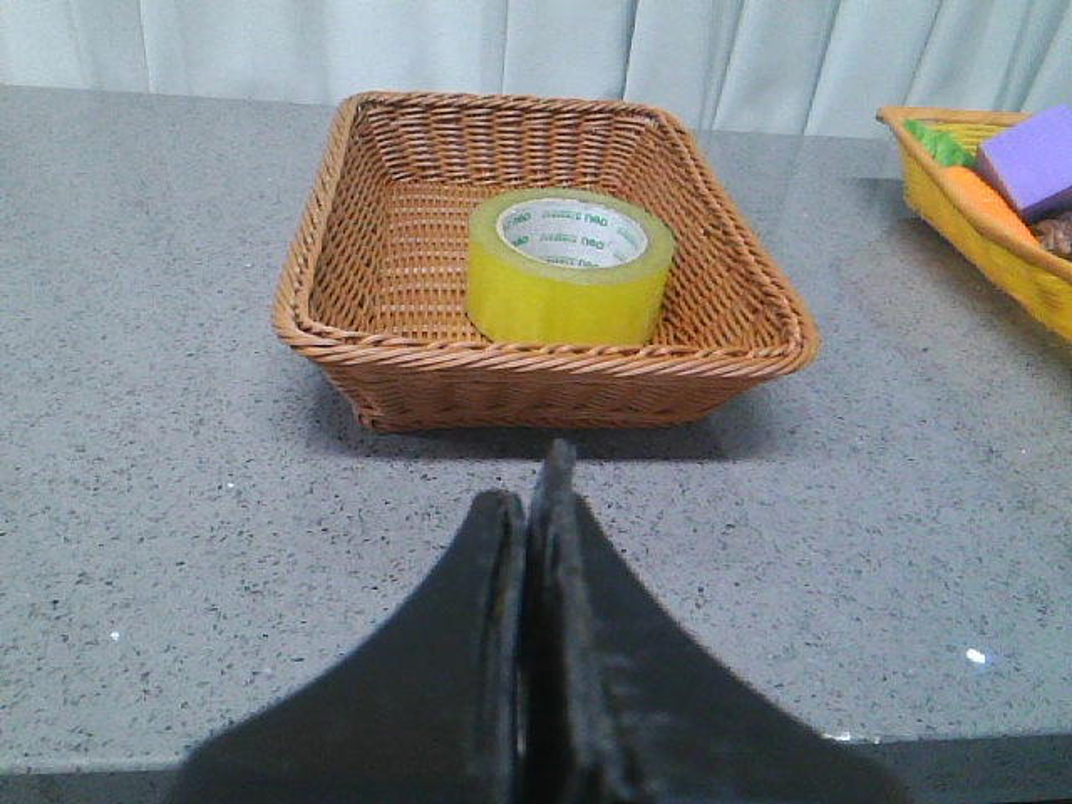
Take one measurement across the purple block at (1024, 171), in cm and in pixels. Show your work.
True span ≈ 7.0 cm
Edges: (1024, 121), (1024, 218)
Apparent span = 218 - 121 = 97 px
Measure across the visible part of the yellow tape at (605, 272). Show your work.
True span ≈ 10.2 cm
Edges: (469, 262), (667, 270)
Apparent span = sqrt((667 - 469)^2 + (270 - 262)^2) = 198 px
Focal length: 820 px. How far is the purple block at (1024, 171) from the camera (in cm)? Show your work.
Distance from the camera = focal length * true span / apparent span = 820 * 7.0 / 97 = 59.2 cm
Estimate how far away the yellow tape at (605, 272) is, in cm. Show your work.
Distance from the camera = focal length * true span / apparent span = 820 * 10.2 / 198 = 42.2 cm
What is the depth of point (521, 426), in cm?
39.8
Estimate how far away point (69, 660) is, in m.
0.280
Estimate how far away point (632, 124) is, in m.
0.617
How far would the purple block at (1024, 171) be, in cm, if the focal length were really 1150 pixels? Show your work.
Distance from the camera = focal length * true span / apparent span = 1150 * 7.0 / 97 = 83.0 cm
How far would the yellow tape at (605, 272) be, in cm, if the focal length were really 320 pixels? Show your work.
Distance from the camera = focal length * true span / apparent span = 320 * 10.2 / 198 = 16.5 cm
